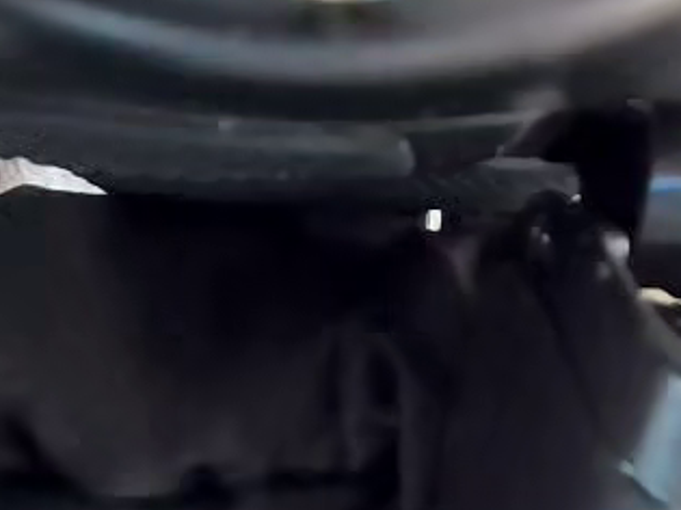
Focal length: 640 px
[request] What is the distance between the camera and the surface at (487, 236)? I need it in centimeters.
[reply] roughly 6.2 cm
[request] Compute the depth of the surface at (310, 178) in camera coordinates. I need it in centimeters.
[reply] roughly 6.7 cm
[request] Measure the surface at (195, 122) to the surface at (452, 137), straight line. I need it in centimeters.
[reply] roughly 2.3 cm
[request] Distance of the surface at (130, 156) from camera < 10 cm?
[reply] yes
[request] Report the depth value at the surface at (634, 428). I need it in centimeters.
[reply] roughly 3.7 cm
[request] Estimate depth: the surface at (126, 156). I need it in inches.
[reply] roughly 2.5 in
